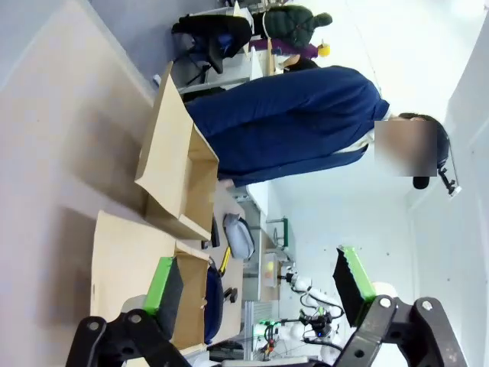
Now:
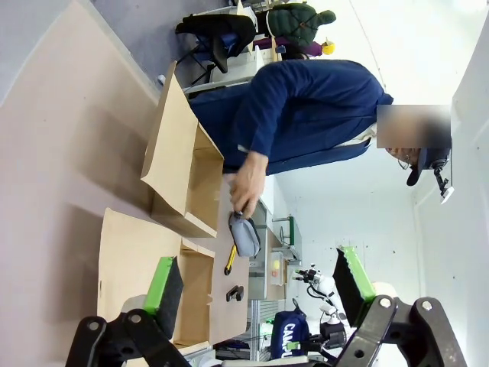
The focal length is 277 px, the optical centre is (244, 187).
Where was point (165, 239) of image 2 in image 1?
[159, 242]
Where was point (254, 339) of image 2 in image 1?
[248, 340]
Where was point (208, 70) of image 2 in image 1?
[203, 71]
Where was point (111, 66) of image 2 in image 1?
[106, 66]
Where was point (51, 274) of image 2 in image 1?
[44, 277]
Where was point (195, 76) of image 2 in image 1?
[191, 77]
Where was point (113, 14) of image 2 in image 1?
[109, 13]
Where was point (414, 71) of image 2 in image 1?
[410, 74]
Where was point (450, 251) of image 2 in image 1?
[444, 254]
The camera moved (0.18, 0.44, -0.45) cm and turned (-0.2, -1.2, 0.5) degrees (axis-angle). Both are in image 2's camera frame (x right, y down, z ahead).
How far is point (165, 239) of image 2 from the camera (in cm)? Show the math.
Same point in image 1: (159, 242)
Lens distortion: small
Without the rotation = (159, 242) rotated by (0.2, 1.2, -0.5) degrees = (166, 241)
Disparity in y = 241 − 239 = 2 px, too small to triangulate
Depth by eye ≈ 48.3 cm
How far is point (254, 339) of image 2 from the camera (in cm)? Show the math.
Same point in image 1: (248, 340)
Lens distortion: too large to triangulate
Depth by eye ≈ 187.1 cm
